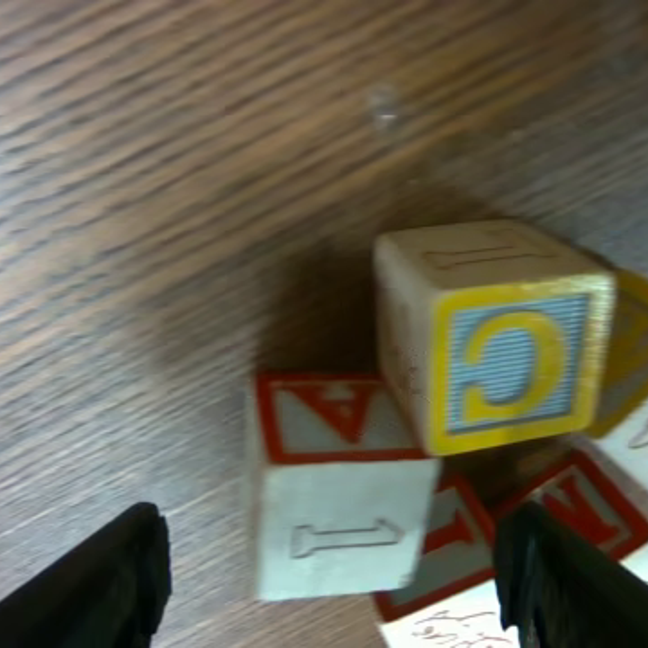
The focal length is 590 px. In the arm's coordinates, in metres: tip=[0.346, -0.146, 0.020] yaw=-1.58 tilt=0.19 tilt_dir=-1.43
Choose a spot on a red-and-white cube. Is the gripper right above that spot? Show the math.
Red-and-white cube: pixel (342, 470)
Where the gripper would land: (335, 526)
Gap right in the picture ≈ 0.001 m
Gap up in the picture ≈ 0.012 m
Picture right, in the arm's axes = (cos(yaw), sin(yaw)) = (cos(-1.58), sin(-1.58)) = (-0.009, -1.000)
Picture up, in the arm's axes = (-sin(yaw), cos(yaw)) = (1.000, -0.009)
Move = gap right * picture right + gap up * picture up = 0.001 * (-0.009, -1.000) + 0.012 * (1.000, -0.009) = (0.012, -0.001) m
Target = tip + move = (0.346, -0.146) + (0.012, -0.001) = (0.358, -0.147) m
Length of the move = sqrt(0.012^2 + (-0.001)^2) = 0.012 m
Lined up (within 0.02 m)? 0.012 < 0.02, so yes
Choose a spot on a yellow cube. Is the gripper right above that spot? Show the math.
Yellow cube: pixel (494, 308)
Where the gripper would land: (335, 526)
Gap right in the picture ≈ 0.023 m
Gap up in the picture ≈ 0.038 m
Picture right, in the arm's axes = (cos(yaw), sin(yaw)) = (cos(-1.58), sin(-1.58)) = (-0.009, -1.000)
Picture up, in the arm's axes = (-sin(yaw), cos(yaw)) = (1.000, -0.009)
Move = gap right * picture right + gap up * picture up = 0.023 * (-0.009, -1.000) + 0.038 * (1.000, -0.009) = (0.038, -0.023) m
Target = tip + move = (0.346, -0.146) + (0.038, -0.023) = (0.384, -0.169) m
Length of the move = sqrt(0.038^2 + (-0.023)^2) = 0.044 m
Lined up (within 0.02 m)? 0.044 >= 0.02, so no
